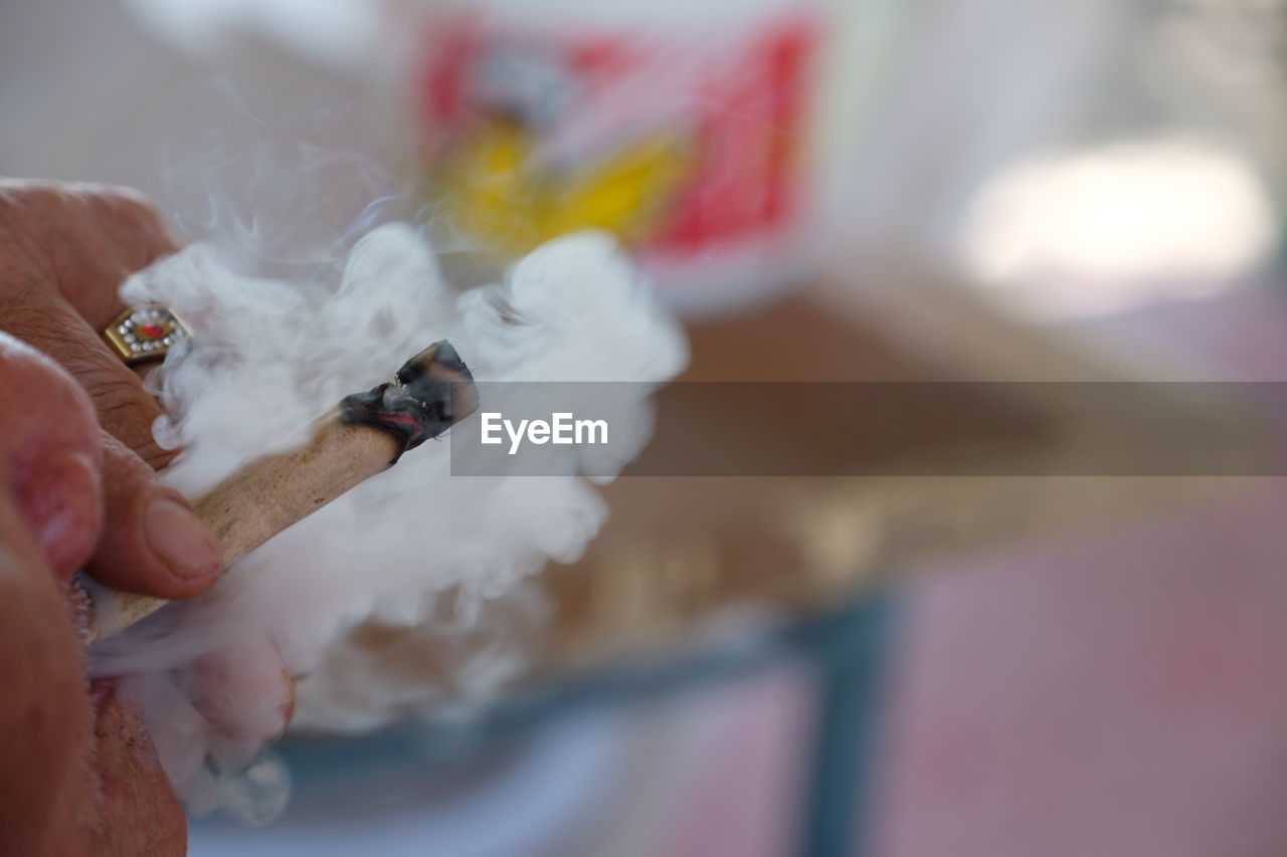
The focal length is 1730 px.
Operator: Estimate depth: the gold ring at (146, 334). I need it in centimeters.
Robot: Estimated at 37.1 cm.
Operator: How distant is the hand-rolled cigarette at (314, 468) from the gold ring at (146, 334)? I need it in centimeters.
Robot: Best guess: 9.3 cm.
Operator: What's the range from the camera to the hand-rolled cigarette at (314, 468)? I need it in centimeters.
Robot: Maybe 29.8 cm.
